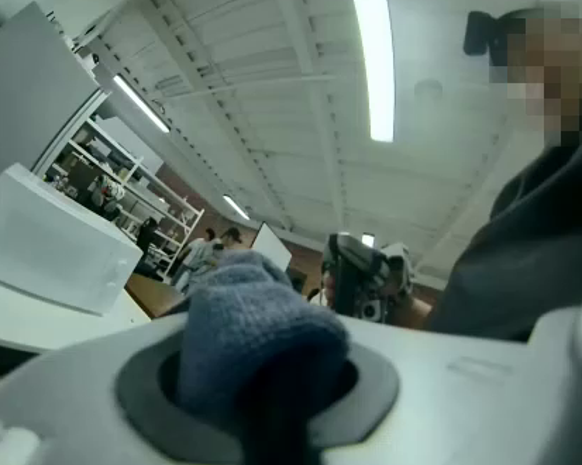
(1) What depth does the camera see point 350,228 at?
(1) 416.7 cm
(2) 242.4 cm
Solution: 1
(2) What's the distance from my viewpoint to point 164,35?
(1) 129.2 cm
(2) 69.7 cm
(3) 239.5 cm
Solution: 1
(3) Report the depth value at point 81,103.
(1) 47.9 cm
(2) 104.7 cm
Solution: 1
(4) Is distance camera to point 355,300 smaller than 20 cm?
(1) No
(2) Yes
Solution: 1
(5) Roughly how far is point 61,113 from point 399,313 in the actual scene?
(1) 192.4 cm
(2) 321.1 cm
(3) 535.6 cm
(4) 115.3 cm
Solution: 4
